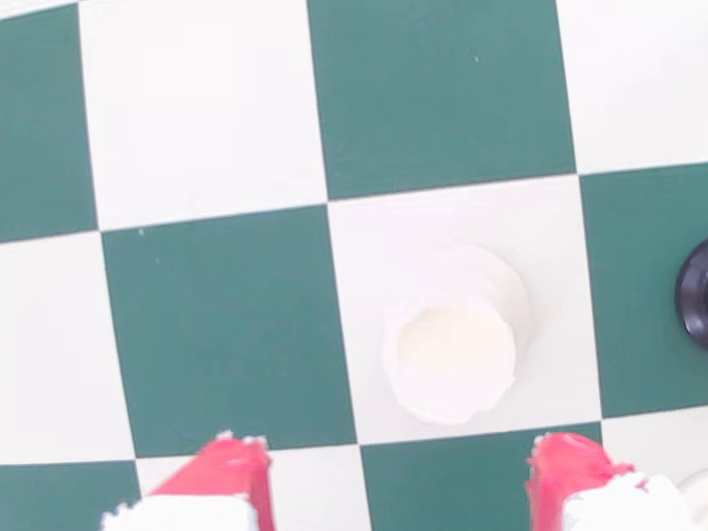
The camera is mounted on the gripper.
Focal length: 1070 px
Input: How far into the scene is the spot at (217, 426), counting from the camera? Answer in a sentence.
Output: From the lens, the spot at (217, 426) is about 16.6 centimeters away.
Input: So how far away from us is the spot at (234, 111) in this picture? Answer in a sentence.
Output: The spot at (234, 111) is at a depth of 16.0 centimeters.
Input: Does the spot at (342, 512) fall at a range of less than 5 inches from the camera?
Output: No
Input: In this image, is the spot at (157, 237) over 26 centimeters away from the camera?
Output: No
